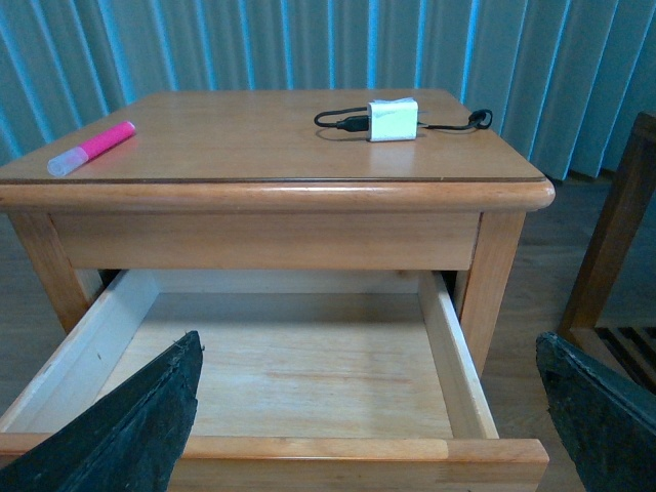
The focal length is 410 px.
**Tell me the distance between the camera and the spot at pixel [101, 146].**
15.1 inches, roughly.

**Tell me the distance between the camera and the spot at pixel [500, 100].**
52.3 inches, roughly.

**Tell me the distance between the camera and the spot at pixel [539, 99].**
51.2 inches, roughly.

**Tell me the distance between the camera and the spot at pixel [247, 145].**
15.9 inches, roughly.

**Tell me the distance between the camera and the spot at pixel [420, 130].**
17.3 inches, roughly.

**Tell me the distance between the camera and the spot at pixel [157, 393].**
3.1 inches, roughly.

